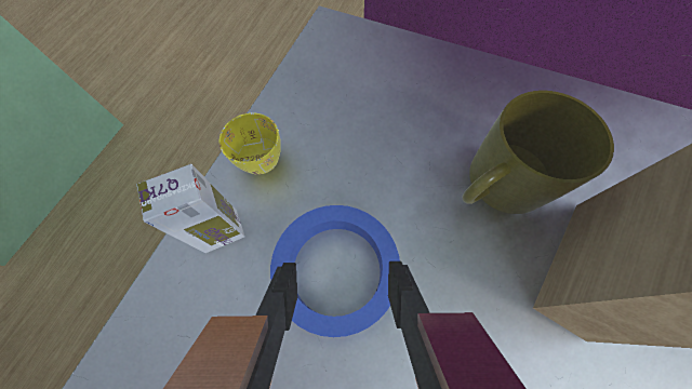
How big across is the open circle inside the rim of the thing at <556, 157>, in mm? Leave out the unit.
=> 78
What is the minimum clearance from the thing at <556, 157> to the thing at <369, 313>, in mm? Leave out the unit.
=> 68
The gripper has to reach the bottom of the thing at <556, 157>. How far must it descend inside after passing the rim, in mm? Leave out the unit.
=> 71
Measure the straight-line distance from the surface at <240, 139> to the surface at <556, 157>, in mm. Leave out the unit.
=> 302
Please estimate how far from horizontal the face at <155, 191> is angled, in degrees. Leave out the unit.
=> 0
